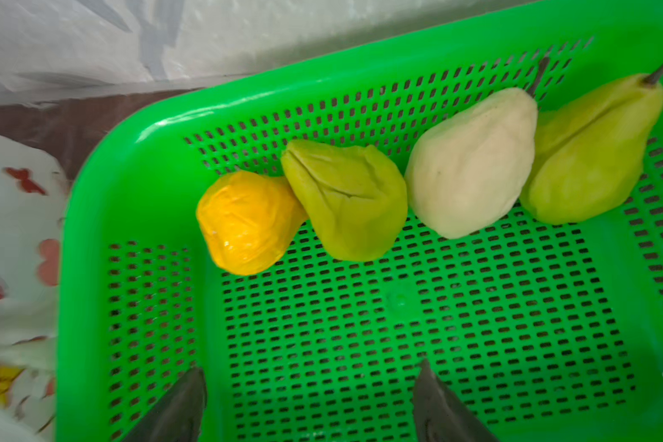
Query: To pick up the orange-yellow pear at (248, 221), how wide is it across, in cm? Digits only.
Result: 6.5
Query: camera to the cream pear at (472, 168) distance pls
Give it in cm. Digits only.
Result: 16.1
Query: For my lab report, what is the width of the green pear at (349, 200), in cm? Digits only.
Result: 6.2
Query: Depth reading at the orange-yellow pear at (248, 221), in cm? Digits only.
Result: 17.4
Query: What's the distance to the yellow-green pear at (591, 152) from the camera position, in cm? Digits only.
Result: 16.2
